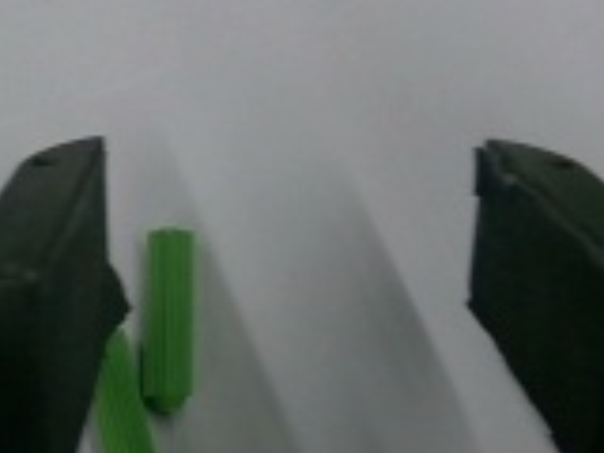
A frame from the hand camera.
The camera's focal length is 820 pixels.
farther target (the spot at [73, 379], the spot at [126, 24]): The spot at [126, 24]
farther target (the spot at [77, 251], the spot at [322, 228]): The spot at [322, 228]
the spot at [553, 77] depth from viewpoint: 13.9 centimeters
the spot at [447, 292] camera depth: 12.7 centimeters
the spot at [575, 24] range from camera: 14.2 centimeters
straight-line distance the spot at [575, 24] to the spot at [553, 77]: 1.1 centimeters
